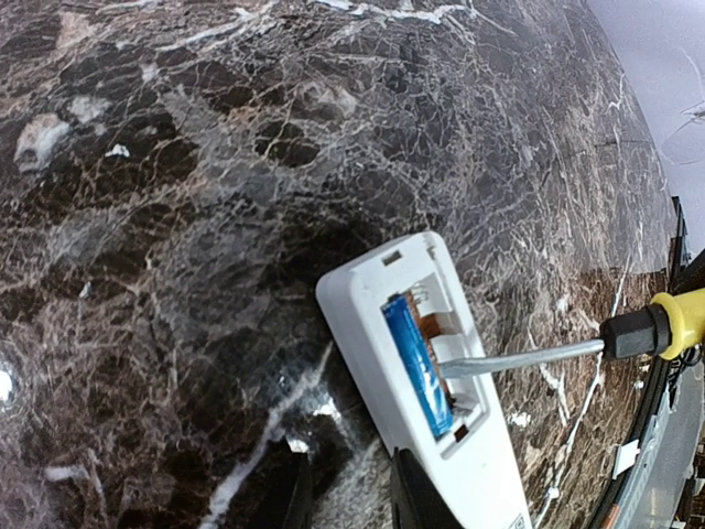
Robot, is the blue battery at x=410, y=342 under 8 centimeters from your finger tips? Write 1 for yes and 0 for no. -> 1
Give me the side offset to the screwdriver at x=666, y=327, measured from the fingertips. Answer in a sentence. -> Measured sideways from the fingers, the position of the screwdriver at x=666, y=327 is 8.4 centimeters right.
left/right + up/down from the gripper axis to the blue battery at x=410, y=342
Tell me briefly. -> The gripper should go 1.5 centimeters right and 3.0 centimeters up.
